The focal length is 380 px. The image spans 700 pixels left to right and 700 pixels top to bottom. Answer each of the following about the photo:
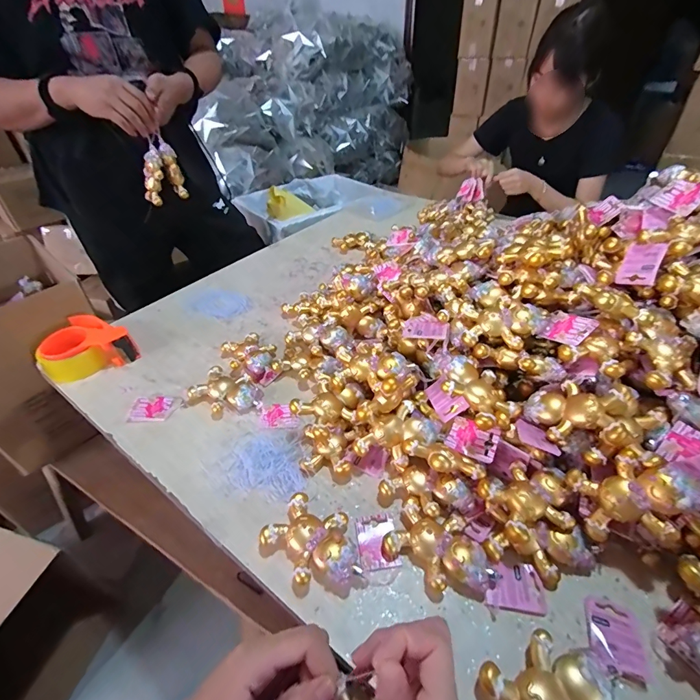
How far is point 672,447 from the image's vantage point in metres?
0.413

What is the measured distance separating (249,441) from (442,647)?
1.243 feet

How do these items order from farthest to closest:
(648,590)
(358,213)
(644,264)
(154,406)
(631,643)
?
1. (358,213)
2. (154,406)
3. (644,264)
4. (648,590)
5. (631,643)

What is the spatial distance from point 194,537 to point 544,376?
2.117ft

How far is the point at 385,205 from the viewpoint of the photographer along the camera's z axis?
1.244 m

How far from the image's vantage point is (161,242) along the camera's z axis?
105.3 centimetres

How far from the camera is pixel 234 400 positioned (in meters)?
0.585

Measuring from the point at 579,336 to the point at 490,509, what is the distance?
0.244 meters

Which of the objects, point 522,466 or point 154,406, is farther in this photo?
point 154,406

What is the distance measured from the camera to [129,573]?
1050 millimetres

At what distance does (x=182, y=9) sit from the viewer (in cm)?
100.0

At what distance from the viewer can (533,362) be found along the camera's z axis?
0.474 meters

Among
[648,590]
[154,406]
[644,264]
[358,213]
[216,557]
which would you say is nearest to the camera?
[648,590]

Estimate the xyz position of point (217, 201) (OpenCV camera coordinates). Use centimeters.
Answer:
(-38.3, -42.8, 109.4)

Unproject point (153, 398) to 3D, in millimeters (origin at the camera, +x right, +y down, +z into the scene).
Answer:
(-314, 77, 607)

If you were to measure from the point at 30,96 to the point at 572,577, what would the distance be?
1.230 metres

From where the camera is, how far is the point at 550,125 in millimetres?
1114

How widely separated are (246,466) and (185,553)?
0.997ft

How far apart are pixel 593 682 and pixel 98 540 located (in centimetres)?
124.9

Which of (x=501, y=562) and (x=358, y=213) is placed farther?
(x=358, y=213)

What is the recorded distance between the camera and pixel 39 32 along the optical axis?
2.535 feet

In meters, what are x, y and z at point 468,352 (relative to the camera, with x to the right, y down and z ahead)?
(0.167, 0.003, 0.533)

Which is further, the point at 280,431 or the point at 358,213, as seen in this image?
the point at 358,213
